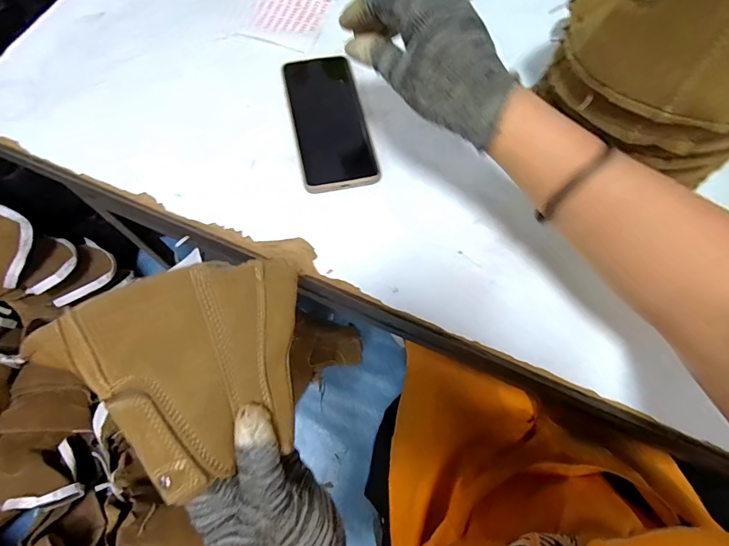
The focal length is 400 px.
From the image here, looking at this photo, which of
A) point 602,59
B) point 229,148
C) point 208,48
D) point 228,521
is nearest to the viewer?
point 228,521

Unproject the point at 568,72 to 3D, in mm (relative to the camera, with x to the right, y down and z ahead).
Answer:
(154, -151, 300)

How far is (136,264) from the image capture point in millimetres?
1099

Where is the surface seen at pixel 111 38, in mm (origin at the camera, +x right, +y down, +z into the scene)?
(-288, -267, 451)

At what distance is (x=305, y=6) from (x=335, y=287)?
1.181ft

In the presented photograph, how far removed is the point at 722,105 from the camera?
250mm

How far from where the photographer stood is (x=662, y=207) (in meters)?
0.246

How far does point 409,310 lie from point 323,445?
810mm

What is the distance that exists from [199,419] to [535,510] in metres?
0.332

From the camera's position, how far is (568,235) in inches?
11.46

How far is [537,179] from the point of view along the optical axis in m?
0.279

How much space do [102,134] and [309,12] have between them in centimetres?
27.5

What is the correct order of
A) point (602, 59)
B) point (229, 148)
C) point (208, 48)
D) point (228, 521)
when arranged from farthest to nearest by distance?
point (208, 48), point (229, 148), point (602, 59), point (228, 521)

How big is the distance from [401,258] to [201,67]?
31.7cm

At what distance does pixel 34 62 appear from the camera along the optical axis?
432 mm

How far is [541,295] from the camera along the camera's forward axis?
0.359m

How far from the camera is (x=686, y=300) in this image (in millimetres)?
251

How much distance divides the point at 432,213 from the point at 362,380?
80.3 cm

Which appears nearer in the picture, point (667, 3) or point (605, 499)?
point (667, 3)

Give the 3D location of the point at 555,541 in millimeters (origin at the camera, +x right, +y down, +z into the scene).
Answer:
(149, 209, 309)

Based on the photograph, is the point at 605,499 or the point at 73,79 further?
the point at 73,79

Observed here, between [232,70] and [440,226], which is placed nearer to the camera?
[440,226]

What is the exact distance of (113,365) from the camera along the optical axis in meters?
0.224
